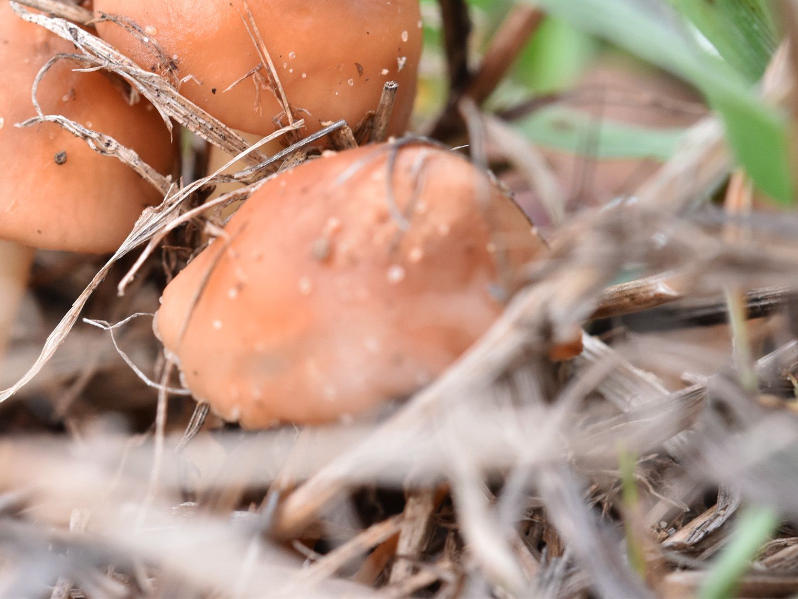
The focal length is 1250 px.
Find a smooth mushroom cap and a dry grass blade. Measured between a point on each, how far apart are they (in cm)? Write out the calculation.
Smooth mushroom cap: pixel (344, 285), depth ≈ 10.2 cm
Dry grass blade: pixel (146, 84), depth ≈ 11.9 cm
Gap in the image plane ≈ 2.5 cm
Depth gap = 11.9 - 10.2 = 1.7 cm
Total distance = √(gap in the image plane² + depth gap²) = √(2.5² + 1.7²) = 3.0 cm
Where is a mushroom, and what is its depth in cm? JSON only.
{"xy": [8, 172], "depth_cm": 12.4}
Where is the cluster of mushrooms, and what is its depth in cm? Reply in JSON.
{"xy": [221, 43], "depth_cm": 11.7}
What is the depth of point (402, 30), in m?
0.122
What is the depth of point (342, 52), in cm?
11.8
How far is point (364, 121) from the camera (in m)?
0.123
